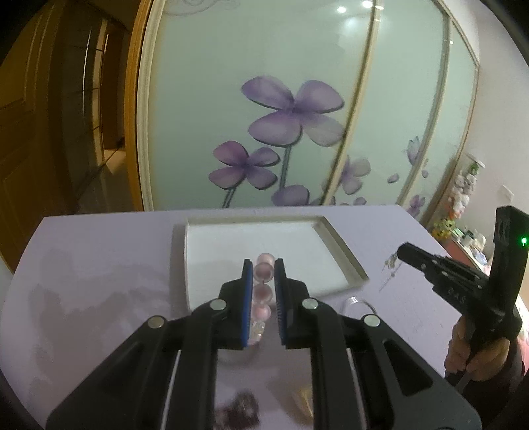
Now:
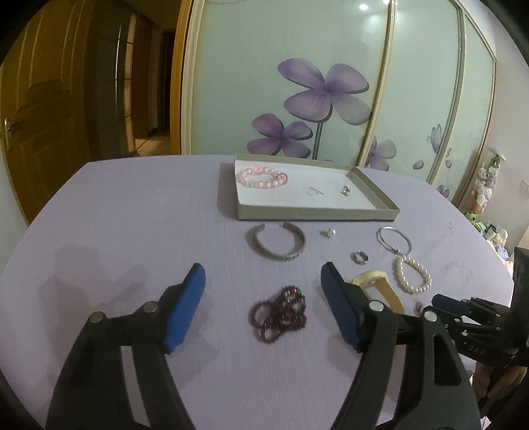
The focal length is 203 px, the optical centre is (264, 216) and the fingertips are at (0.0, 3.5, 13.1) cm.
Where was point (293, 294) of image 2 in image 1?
[247, 403]
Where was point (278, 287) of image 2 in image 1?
[233, 392]
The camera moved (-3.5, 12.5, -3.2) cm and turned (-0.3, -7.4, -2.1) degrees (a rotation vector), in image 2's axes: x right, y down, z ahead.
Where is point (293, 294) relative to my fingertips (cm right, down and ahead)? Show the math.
Match in image 1: (247, 403)
Lens distortion: too large to triangulate
Depth by eye ≈ 19.2 cm
Right of the camera ≈ 2.9 cm
Down from the camera ≈ 7.9 cm
Offset = (right, down, depth) − fingertips = (2.9, 7.9, 19.2) − (0.0, 3.5, 13.1) = (2.9, 4.4, 6.1) cm
Between the fingers? no
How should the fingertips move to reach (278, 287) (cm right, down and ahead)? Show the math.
Match in image 1: (233, 392)
Lens distortion: too large to triangulate
Depth by eye ≈ 20.1 cm
Right of the camera ≈ 1.5 cm
Down from the camera ≈ 7.4 cm
Offset = (right, down, depth) − fingertips = (1.5, 7.4, 20.1) − (0.0, 3.5, 13.1) = (1.5, 3.9, 7.0) cm
Between the fingers? no
